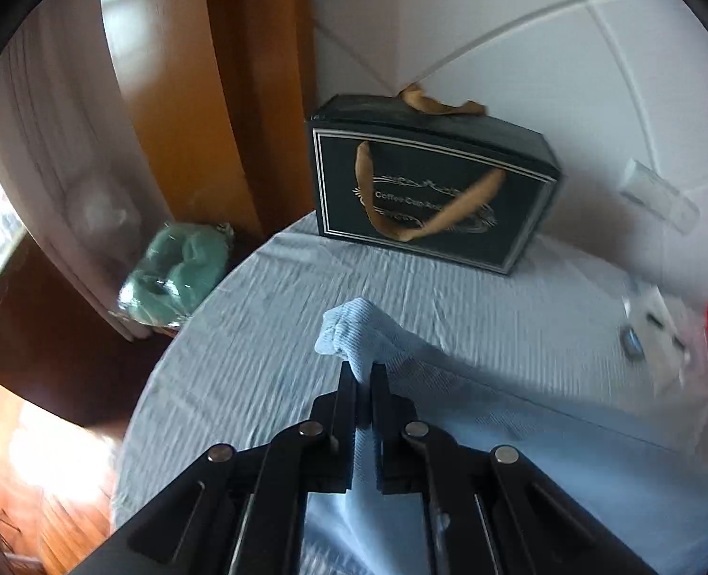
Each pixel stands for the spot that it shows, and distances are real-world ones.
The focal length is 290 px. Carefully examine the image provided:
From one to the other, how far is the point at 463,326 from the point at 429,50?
0.44 m

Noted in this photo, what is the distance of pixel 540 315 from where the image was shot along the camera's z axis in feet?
1.06

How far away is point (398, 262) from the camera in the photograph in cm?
40.1

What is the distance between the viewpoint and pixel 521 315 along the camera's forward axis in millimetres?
326

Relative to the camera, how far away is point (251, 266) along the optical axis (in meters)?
0.43

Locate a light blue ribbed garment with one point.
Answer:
(480, 426)

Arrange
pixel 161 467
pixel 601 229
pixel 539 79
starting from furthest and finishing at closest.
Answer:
pixel 601 229
pixel 539 79
pixel 161 467

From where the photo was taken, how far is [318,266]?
0.41 m

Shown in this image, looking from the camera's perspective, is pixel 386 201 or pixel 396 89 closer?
pixel 386 201

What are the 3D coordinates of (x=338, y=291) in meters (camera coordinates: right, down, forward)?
(-0.021, 0.006, 0.381)

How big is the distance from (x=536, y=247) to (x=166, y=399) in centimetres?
58.0

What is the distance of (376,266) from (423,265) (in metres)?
0.07

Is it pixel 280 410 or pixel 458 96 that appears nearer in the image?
pixel 280 410

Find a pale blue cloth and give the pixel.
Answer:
(440, 384)

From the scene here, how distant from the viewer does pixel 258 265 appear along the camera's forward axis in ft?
1.41

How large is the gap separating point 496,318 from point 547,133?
39.6 cm

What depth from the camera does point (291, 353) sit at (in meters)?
0.34

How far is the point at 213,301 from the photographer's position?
39.7cm

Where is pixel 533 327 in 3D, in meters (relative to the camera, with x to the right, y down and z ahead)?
(0.226, 0.048, 0.314)
